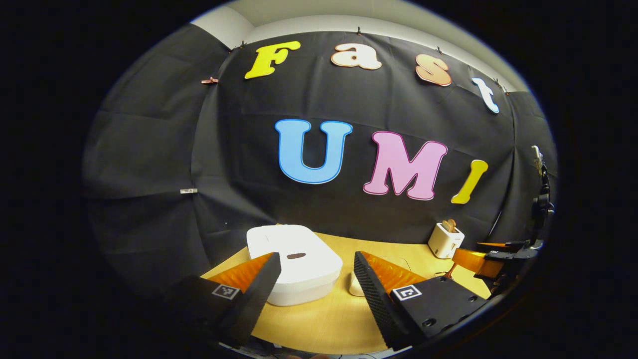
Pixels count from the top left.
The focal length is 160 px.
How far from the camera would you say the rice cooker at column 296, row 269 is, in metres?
That's 0.322 m.
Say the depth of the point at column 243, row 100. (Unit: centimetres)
The camera is 65.6 cm from the point at column 243, row 100.
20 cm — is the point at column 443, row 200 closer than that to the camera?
No.
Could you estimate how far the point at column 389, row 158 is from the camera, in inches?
Estimated at 24.4 in.
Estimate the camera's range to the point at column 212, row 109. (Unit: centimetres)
Estimated at 66.6 cm.
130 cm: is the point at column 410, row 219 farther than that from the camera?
No.
